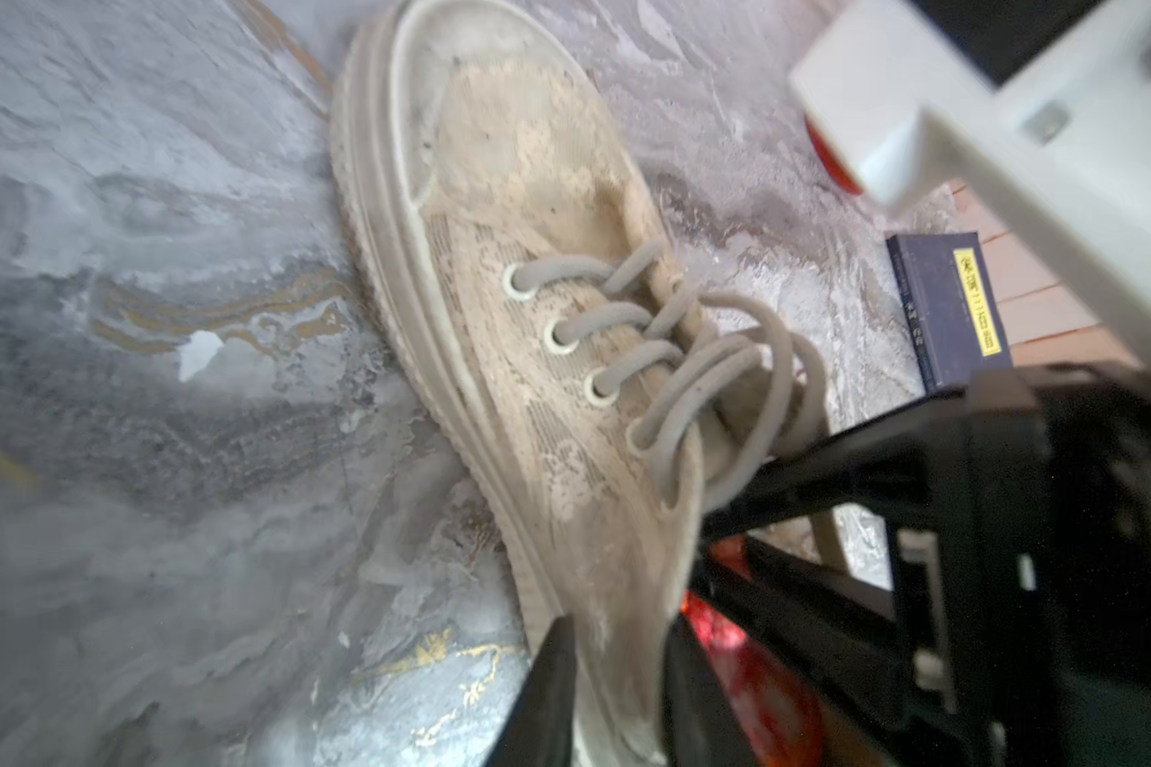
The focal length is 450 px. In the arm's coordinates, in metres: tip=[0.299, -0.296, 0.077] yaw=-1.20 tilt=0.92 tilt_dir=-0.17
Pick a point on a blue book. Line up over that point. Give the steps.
Blue book: at (943, 276)
Going straight down, the gripper lands at: (619, 631)
Gap right in the picture ≈ 0.351 m
Gap up in the picture ≈ 0.201 m
Picture right, in the arm's axes = (cos(yaw), sin(yaw)) = (cos(-1.20), sin(-1.20)) = (0.362, -0.932)
Picture up, in the arm's axes = (-sin(yaw), cos(yaw)) = (0.932, 0.362)
Move = gap right × picture right + gap up × picture up = 0.351 × (0.362, -0.932) + 0.201 × (0.932, 0.362) = (0.314, -0.254) m
Goal = tip + move = (0.299, -0.296) + (0.314, -0.254) = (0.613, -0.550) m
Distance to move = √(0.314² + (-0.254)²) = 0.404 m
Lined up to begin with (within 0.02 m)? 0.404 ≥ 0.02, so no
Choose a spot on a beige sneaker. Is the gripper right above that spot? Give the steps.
Beige sneaker: at (567, 359)
Going straight down, the gripper lands at: (619, 631)
Gap right in the picture ≈ -0.010 m
Gap up in the picture ≈ 0.059 m
Picture right, in the arm's axes = (cos(yaw), sin(yaw)) = (cos(-1.20), sin(-1.20)) = (0.362, -0.932)
Picture up, in the arm's axes = (-sin(yaw), cos(yaw)) = (0.932, 0.362)
Move = gap right × picture right + gap up × picture up = -0.010 × (0.362, -0.932) + 0.059 × (0.932, 0.362) = (0.051, 0.031) m
Goal = tip + move = (0.299, -0.296) + (0.051, 0.031) = (0.350, -0.265) m
Distance to move = √(0.051² + 0.031²) = 0.060 m
Lined up (within 0.02 m)? 0.060 ≥ 0.02, so no
